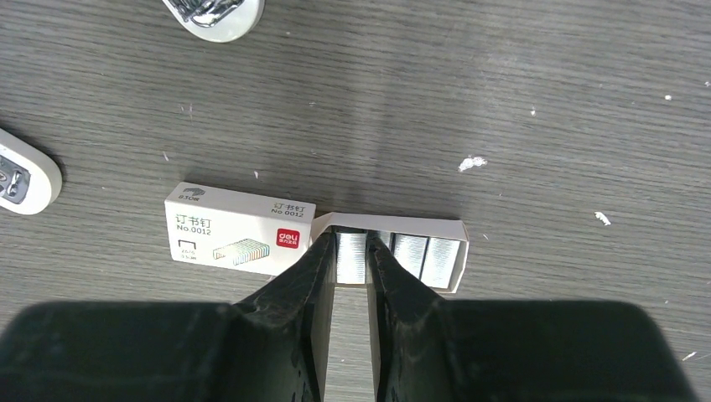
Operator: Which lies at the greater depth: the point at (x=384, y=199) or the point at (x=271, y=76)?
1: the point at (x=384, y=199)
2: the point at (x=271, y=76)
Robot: 1
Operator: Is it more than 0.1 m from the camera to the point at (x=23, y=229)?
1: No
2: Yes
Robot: 2
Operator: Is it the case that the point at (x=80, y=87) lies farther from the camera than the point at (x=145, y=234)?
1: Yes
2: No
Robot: 2
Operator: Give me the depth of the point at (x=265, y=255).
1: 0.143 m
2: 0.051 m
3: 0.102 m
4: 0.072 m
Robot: 1
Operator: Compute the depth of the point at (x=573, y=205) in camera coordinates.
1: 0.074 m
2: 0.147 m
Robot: 2
